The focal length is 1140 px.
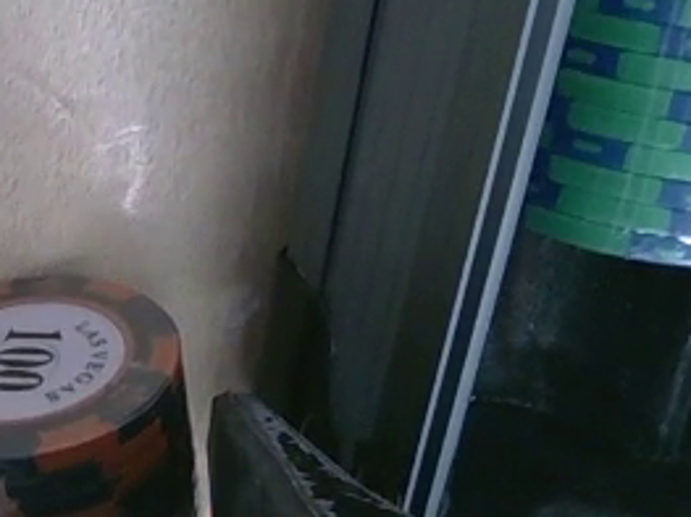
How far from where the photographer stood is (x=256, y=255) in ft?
0.566

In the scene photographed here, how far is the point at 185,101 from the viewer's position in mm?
156

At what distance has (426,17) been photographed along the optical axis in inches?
5.15

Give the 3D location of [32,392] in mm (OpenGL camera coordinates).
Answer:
(-37, -16, -132)

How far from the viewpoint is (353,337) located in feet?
0.478

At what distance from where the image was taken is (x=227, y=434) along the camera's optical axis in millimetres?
132

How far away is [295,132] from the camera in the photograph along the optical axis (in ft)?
0.545

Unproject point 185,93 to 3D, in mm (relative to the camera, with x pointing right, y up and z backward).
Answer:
(-22, 23, -156)

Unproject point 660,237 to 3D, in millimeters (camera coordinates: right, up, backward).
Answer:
(34, 3, -141)

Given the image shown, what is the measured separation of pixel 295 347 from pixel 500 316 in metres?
0.036

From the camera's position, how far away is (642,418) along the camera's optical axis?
0.187 m

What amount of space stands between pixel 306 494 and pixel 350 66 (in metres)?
0.061

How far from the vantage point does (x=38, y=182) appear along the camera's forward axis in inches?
5.96

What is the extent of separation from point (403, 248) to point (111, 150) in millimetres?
45

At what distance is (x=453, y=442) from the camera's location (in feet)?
0.437

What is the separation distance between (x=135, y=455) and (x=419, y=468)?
3.2 centimetres
